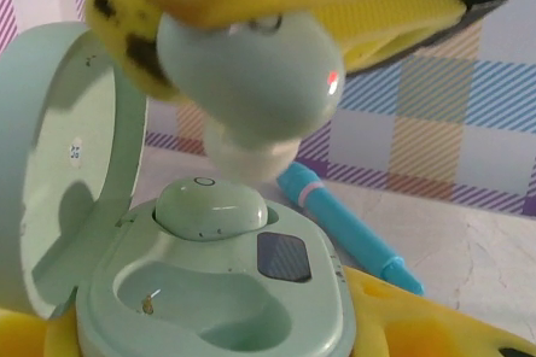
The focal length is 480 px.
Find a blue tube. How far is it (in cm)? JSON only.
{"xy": [299, 181], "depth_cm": 57.6}
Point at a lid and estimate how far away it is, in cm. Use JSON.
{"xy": [88, 113], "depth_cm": 8.2}
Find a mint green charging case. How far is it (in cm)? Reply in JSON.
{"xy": [233, 337], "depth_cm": 6.2}
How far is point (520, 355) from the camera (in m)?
0.060
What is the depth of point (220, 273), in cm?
7.1
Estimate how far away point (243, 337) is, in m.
0.062
